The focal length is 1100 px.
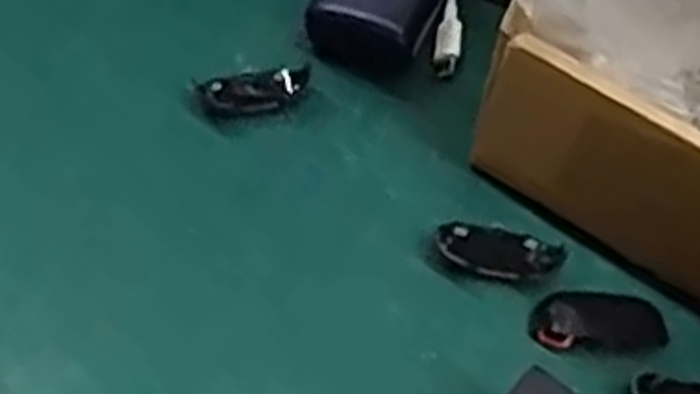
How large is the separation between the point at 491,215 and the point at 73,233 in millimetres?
145

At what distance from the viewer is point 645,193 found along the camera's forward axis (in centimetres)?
36.7

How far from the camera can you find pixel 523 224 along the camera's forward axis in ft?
1.284

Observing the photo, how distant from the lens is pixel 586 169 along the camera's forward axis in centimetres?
37.0

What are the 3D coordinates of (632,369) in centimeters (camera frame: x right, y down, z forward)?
(9.0, 5.5, 36.2)

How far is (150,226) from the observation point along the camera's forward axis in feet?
1.203

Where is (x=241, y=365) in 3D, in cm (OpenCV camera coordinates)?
(-3.4, 5.3, 34.7)

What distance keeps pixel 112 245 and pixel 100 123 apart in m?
0.046

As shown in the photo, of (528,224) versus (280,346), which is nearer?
(280,346)

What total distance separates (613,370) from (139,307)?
6.06 inches

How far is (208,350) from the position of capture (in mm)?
349

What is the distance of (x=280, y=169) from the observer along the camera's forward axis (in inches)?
15.35

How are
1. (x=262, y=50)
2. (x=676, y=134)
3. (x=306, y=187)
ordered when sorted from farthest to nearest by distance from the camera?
(x=262, y=50), (x=306, y=187), (x=676, y=134)

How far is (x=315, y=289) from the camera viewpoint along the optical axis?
0.365m

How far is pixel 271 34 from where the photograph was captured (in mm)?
434

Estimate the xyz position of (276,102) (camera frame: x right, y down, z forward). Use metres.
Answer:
(-0.027, -0.035, 0.407)

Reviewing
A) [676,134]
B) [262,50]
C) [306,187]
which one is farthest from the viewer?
[262,50]

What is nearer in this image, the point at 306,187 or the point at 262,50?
the point at 306,187

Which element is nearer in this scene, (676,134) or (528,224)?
(676,134)

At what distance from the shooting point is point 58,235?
0.358 metres

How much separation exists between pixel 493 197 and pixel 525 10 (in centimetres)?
7.2

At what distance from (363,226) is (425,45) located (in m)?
0.088
